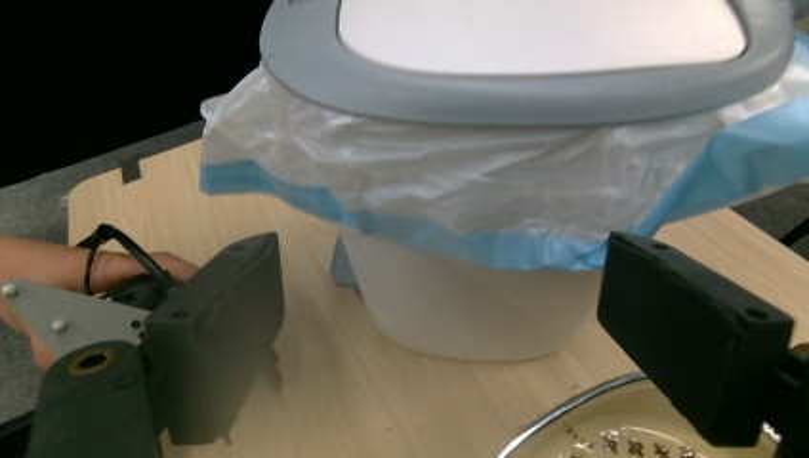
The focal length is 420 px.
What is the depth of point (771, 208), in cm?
119.7
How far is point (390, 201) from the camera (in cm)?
16.2
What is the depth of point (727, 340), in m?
0.064
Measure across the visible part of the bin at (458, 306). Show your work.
Physical size ≈ 22.8 cm
Edges: (203, 180), (798, 180)
Size in the image = 798 − 203 = 595 px
